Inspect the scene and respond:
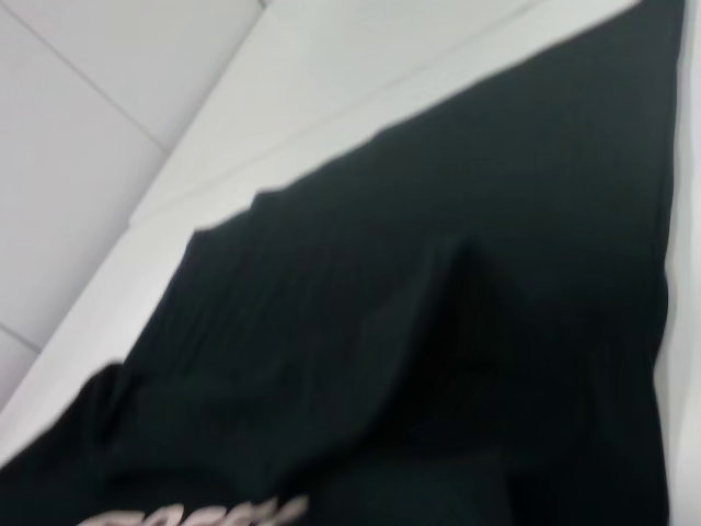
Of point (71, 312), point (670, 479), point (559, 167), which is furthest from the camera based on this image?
point (71, 312)

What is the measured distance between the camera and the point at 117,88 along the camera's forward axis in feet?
3.586

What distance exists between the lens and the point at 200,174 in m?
0.913

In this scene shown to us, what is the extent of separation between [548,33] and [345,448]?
0.328 m

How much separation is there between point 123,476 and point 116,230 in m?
0.631

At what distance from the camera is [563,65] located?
1.433 ft

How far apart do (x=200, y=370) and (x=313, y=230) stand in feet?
0.462

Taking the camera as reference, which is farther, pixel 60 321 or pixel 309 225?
pixel 60 321

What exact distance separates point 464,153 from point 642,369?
0.221 metres

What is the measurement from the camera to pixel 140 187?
109.4 cm

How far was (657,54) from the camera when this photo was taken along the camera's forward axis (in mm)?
380

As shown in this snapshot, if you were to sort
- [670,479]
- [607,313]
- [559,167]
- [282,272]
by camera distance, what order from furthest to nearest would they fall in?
[282,272]
[559,167]
[607,313]
[670,479]

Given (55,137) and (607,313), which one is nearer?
(607,313)

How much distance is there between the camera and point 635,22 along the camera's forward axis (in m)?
0.413

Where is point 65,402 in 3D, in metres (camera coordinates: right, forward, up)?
(-0.305, 0.700, -0.144)

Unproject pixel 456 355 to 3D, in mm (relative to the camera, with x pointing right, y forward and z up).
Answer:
(49, 328, -45)

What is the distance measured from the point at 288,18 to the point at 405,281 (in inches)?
34.20

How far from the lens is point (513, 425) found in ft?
0.937

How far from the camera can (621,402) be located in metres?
0.262

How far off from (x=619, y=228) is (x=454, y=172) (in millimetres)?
150

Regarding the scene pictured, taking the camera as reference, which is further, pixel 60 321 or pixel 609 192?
pixel 60 321

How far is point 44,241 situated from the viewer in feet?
3.186

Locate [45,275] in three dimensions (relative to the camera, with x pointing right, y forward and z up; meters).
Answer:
(-0.448, 0.963, -0.015)
